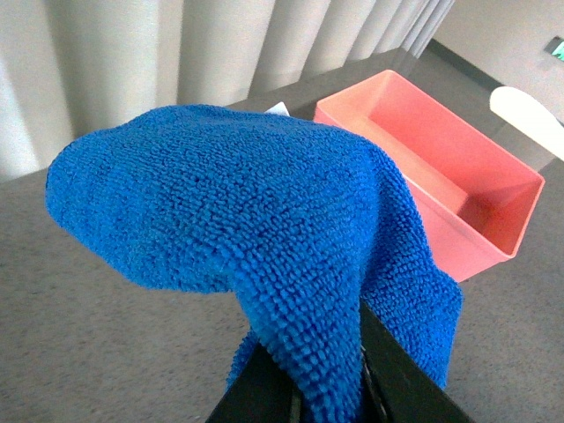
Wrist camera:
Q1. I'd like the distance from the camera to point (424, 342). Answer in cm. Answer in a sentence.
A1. I'd say 10.7 centimetres.

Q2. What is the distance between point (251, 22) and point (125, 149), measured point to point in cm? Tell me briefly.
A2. Around 47.2 centimetres.

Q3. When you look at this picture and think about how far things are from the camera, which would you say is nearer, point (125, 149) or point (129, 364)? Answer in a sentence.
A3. Point (125, 149) sits closer.

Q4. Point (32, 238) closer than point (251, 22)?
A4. yes

